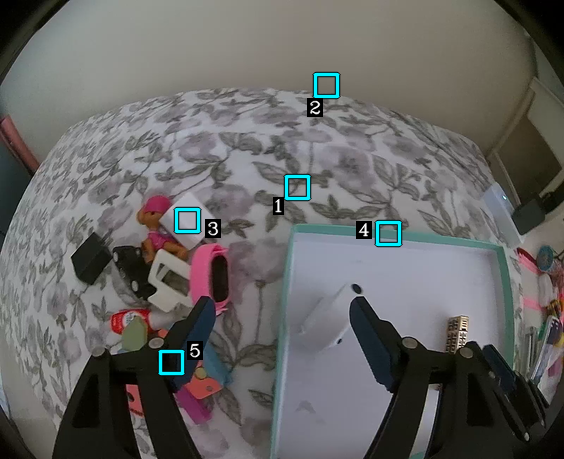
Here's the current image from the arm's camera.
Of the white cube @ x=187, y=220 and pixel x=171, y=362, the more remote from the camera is the white cube @ x=187, y=220.
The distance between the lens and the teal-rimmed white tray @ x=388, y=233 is 0.19 m.
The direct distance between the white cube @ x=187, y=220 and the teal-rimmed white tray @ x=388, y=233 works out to 0.18 m.
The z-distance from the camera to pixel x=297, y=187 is 0.24 m.
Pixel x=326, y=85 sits 0.34 m from the camera.
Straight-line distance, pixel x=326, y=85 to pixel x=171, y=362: 0.47 m.
